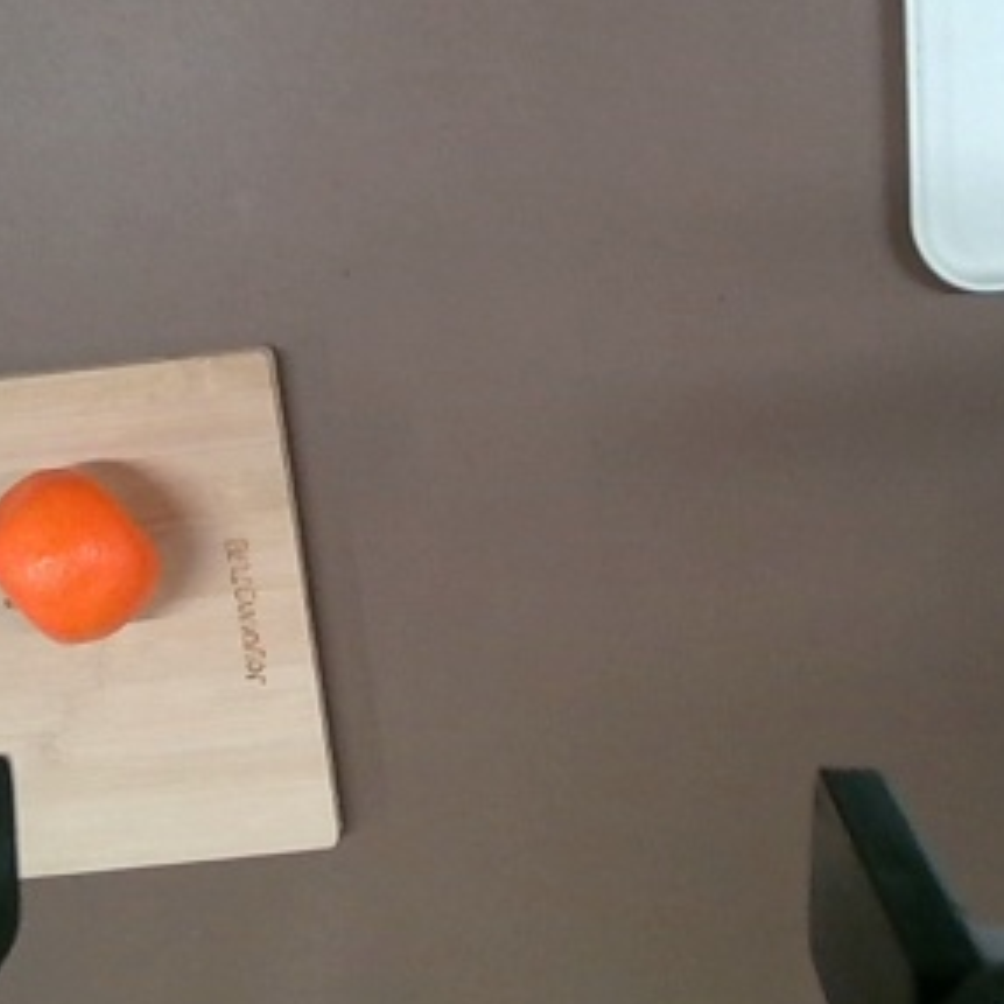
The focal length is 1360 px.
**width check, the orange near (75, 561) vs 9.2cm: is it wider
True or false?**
False

